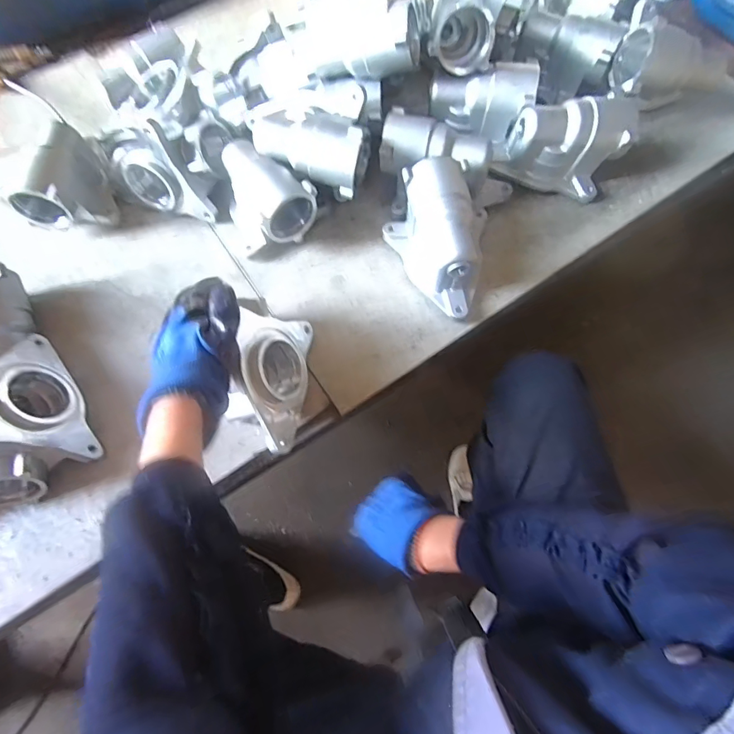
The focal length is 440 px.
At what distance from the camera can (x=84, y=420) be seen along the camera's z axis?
512 mm

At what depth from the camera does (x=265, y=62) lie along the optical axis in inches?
23.96

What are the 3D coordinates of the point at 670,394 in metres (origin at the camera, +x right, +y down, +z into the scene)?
(0.733, 0.065, 1.054)

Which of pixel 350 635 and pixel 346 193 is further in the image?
pixel 350 635

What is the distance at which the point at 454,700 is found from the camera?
0.765ft

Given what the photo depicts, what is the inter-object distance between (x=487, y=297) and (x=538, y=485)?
23.9 centimetres

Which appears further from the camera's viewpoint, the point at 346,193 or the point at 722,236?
the point at 722,236

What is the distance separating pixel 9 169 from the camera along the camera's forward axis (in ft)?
2.182

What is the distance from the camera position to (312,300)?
57.6cm

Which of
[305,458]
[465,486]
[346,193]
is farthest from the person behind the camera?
[305,458]

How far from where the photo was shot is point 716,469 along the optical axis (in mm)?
986

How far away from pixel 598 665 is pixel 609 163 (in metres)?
0.597

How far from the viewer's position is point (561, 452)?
494 mm

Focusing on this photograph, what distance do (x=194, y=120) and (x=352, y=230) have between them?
24.3cm

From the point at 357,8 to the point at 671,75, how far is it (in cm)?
41.6

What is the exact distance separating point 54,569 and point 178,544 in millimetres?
321

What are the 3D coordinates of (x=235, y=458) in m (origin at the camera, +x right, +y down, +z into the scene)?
(-0.153, 0.106, 0.507)

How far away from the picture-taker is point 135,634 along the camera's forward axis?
238 mm

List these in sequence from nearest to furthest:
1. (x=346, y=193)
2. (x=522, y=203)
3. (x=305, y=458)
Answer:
(x=346, y=193), (x=522, y=203), (x=305, y=458)

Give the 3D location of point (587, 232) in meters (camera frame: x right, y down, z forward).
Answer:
(0.299, -0.183, 0.593)

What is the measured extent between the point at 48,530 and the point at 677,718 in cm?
57.2

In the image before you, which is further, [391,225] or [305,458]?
[305,458]

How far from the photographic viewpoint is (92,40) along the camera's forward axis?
0.770 metres
